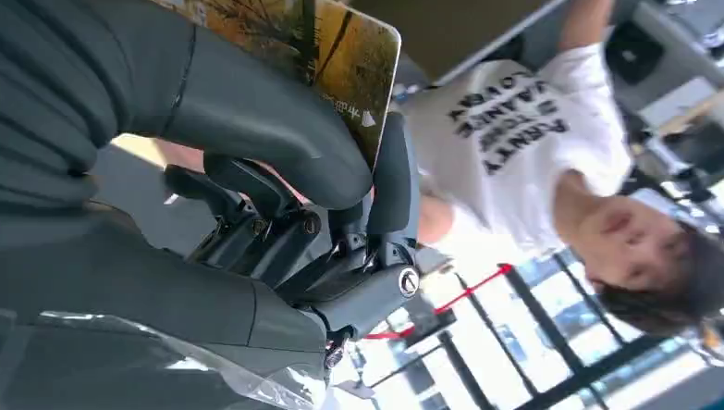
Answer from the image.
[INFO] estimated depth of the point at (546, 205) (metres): 0.76
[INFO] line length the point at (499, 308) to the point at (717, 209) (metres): 3.03
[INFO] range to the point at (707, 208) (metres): 1.66
